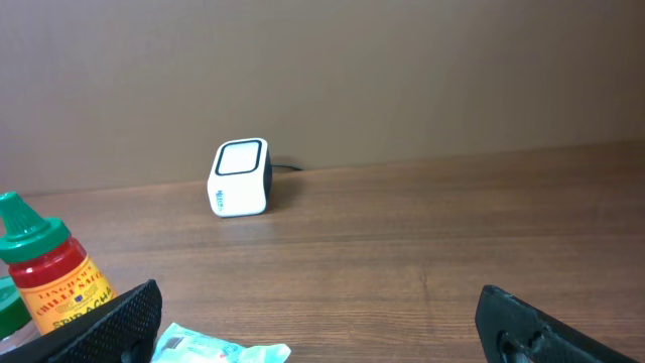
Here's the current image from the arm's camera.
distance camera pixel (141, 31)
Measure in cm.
55.4 centimetres
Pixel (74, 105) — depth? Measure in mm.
623 millimetres
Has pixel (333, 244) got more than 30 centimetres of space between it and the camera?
yes
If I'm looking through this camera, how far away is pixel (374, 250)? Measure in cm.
40.0 centimetres
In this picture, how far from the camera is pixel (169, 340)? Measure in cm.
28.5 centimetres
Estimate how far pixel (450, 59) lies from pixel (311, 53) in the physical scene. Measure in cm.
23.1 centimetres
